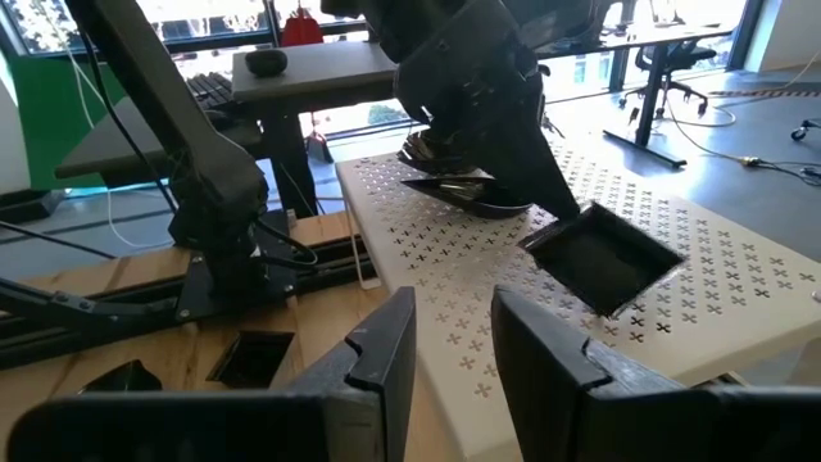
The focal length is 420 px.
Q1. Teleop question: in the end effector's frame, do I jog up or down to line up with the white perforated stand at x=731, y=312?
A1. down

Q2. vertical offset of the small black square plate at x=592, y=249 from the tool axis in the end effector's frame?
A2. 1.4 inches down

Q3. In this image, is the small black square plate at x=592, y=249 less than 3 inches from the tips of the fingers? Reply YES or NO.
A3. NO

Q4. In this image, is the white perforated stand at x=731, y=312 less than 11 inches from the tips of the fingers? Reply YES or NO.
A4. YES

